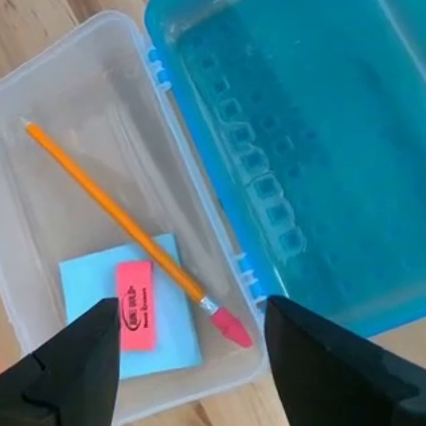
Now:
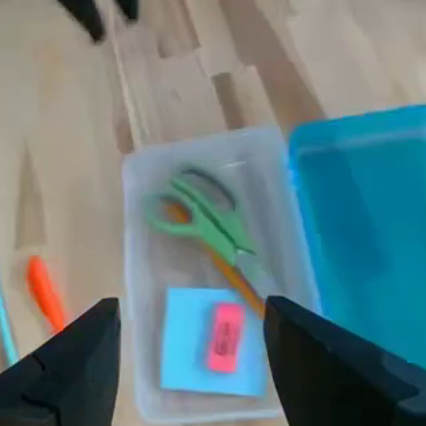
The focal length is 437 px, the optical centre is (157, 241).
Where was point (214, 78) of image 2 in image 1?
out of view
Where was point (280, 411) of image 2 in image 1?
[220, 372]
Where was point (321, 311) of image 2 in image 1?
[243, 236]
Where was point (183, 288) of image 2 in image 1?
[77, 257]
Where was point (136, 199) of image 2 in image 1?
out of view
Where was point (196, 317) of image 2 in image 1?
[97, 288]
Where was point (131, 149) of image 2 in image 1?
out of view
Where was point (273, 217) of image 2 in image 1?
[161, 128]
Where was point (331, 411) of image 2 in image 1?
on the gripper
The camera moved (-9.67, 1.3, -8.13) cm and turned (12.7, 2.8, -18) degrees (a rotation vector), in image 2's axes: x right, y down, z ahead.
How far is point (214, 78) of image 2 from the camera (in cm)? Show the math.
Match in image 1: out of view, so can't triangulate
Estimated depth ≈ 43.6 cm
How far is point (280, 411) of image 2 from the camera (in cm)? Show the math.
Match in image 1: (220, 372)
Lens distortion: small
With the camera's turn undone = (220, 372) rotated by (-12.7, -2.8, 18) degrees = (140, 496)
Shift in x = 140 − 280 = -140 px
Pixels from centre = 140 − 157 = -17 px
Depth = (focal length × move right − pixels from centre × move ahead) / shift = (437 × (-9.67) − (-17) × (-8.13)) / (-140) = (-4225.79 − 138.21) / (-140) = -4364 / (-140) = 31.2 cm
